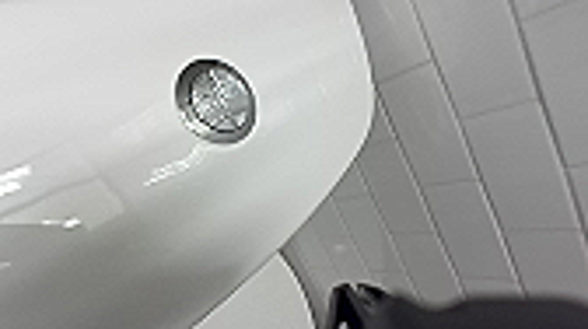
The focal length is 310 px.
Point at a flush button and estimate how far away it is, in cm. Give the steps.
Pixel: (211, 99)
Edges: (176, 101), (253, 101)
Size in pixels = 253 - 176 = 77 px
Physical size ~ 5.3 cm
Distance = focal length * physical size / size in pixels = 310 * 5.3 / 77 = 21.3 cm
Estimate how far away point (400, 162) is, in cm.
42.9
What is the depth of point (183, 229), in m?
0.177
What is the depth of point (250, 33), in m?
0.235
